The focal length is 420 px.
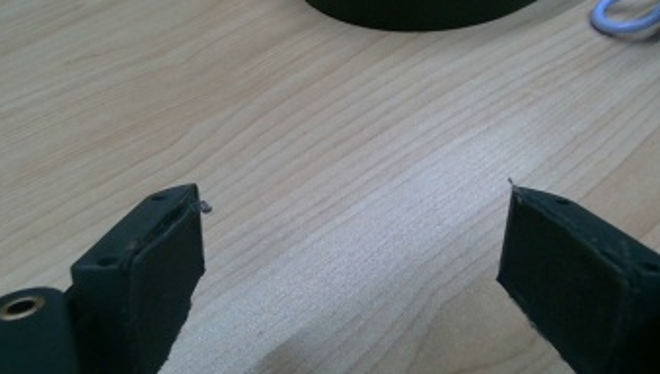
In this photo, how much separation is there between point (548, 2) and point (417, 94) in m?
0.089

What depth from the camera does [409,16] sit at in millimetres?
199

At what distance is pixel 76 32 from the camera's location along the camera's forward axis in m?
0.240

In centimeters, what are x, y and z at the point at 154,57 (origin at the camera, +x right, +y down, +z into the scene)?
(-9.2, -6.8, 21.6)

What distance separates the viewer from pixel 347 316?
126mm

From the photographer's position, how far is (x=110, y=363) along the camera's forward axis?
6.7 cm

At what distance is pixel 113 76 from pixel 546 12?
21.3 cm

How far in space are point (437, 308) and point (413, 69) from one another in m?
0.109

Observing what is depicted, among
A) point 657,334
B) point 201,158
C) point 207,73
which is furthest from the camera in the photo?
point 207,73

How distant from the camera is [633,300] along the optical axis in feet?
0.213

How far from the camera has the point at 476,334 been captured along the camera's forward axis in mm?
120

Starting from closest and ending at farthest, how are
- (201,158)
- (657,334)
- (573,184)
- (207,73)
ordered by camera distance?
(657,334), (573,184), (201,158), (207,73)

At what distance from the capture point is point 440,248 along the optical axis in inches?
5.38

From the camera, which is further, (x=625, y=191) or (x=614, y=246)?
(x=625, y=191)

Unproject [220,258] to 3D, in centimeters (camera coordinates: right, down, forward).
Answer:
(-3.7, 2.4, 14.2)

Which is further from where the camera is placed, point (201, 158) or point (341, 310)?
point (201, 158)

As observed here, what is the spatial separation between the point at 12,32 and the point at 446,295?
0.288 meters

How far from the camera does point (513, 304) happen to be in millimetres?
124

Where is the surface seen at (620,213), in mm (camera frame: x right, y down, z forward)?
(92, 8, 138)

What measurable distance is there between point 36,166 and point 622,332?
208 mm

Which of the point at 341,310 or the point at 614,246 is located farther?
the point at 341,310

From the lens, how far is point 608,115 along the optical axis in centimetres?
16.2

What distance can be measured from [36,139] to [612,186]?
9.23 inches
